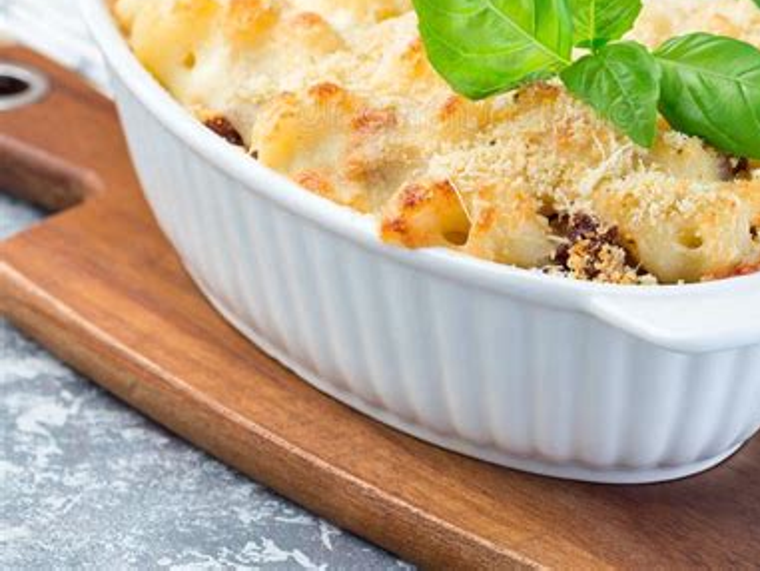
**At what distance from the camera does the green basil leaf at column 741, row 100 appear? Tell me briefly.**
668 mm or so.

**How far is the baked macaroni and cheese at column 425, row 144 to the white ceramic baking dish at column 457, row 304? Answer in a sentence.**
I'd say 42 mm.

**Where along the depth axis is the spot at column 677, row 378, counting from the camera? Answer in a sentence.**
The camera is 656 mm from the spot at column 677, row 378.

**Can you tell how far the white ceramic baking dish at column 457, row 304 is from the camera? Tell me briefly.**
657 mm or so.

